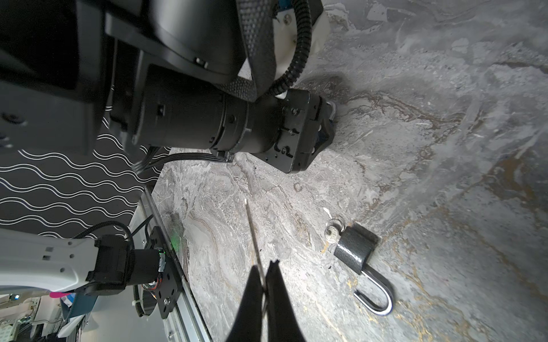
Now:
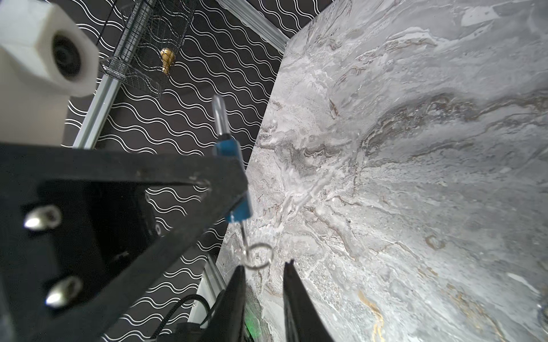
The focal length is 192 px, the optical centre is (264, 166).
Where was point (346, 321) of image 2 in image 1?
[237, 236]
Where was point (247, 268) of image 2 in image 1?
[177, 199]
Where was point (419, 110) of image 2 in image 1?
[320, 86]
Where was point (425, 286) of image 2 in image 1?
[284, 214]
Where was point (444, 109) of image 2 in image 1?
[333, 90]
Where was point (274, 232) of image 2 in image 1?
[203, 171]
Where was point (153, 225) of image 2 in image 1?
moved
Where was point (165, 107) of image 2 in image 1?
hidden
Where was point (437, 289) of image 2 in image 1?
[290, 216]
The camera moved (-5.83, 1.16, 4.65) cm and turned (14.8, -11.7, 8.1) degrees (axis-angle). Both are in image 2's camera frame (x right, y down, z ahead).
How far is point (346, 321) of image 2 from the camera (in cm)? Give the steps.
Same point in image 1: (237, 236)
Lens distortion: small, but non-square pixels can throw off triangulation
Depth by eye ≈ 22.0 cm
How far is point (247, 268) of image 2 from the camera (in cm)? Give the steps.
Same point in image 1: (177, 199)
Lens distortion: small, but non-square pixels can throw off triangulation
Depth by eye ≈ 41.6 cm
